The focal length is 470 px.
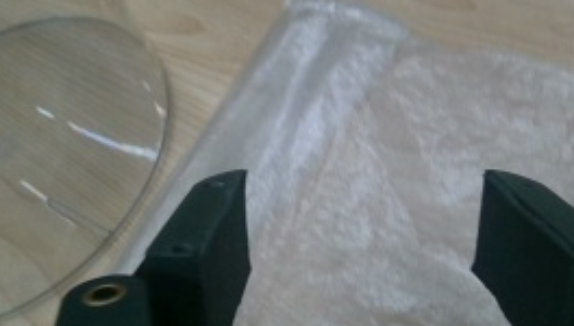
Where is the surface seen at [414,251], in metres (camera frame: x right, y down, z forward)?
(0.038, 0.027, 0.139)

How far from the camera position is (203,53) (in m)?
0.20

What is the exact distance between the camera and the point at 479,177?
0.14 meters

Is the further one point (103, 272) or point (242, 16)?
point (242, 16)

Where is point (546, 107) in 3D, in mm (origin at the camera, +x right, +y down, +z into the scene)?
(87, -19, 151)

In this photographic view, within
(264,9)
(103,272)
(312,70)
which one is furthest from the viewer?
(264,9)

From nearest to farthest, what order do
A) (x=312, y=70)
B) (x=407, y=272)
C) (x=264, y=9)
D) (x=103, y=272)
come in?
1. (x=407, y=272)
2. (x=103, y=272)
3. (x=312, y=70)
4. (x=264, y=9)

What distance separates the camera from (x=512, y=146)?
14.7 centimetres

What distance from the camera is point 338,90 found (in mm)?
174

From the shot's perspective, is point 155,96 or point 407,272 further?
point 155,96

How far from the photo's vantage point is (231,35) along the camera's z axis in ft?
0.66

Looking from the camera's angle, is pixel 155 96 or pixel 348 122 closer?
pixel 348 122

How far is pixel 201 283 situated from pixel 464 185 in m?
0.10

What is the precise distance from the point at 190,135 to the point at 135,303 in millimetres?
120

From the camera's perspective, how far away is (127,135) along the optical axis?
0.616ft

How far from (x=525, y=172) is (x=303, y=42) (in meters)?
0.10

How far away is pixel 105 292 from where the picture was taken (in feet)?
0.22

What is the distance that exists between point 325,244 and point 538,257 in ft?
0.26

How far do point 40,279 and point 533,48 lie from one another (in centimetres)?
18.9

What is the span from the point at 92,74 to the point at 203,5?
0.184ft

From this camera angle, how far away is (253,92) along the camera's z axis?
0.18 metres

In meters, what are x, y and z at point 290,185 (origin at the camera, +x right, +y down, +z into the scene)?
(0.001, 0.008, 0.160)

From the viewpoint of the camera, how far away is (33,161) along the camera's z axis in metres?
0.19
